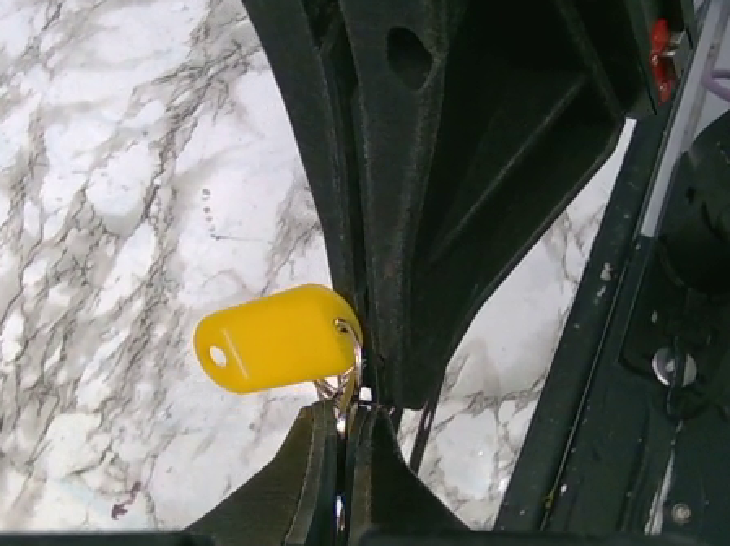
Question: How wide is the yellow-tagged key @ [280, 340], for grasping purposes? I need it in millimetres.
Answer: 21 millimetres

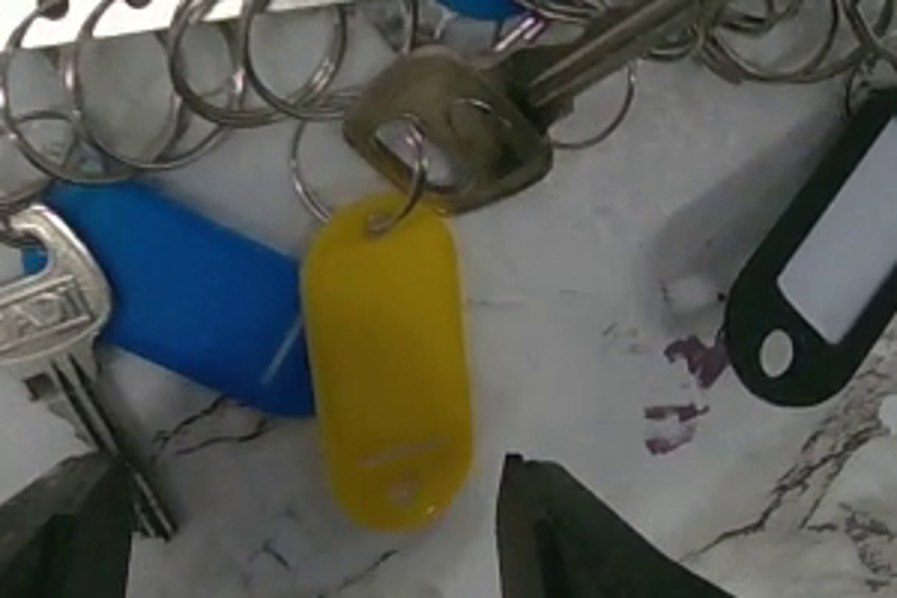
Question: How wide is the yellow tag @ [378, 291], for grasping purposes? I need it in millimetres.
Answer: 21 millimetres

